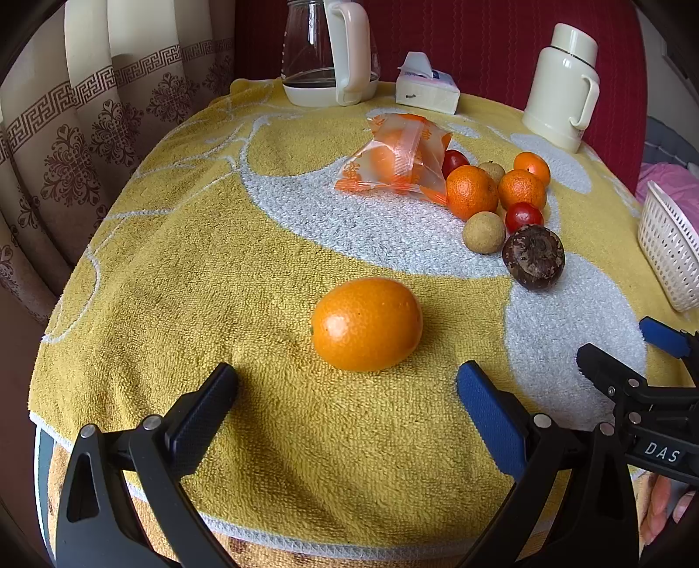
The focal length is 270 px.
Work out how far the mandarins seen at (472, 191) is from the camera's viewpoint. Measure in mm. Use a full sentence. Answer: From the lens, the mandarins seen at (472, 191) is about 147mm away.
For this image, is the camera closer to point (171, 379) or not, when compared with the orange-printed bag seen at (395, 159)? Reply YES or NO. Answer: YES
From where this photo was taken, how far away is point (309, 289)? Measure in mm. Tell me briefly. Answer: The distance from the camera to point (309, 289) is 137mm.
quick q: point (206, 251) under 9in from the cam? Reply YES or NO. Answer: YES
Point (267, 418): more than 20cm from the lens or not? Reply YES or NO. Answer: NO
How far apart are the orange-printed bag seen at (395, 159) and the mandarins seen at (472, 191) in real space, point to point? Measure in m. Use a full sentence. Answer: The Euclidean distance from the orange-printed bag seen at (395, 159) to the mandarins seen at (472, 191) measures 0.054m.
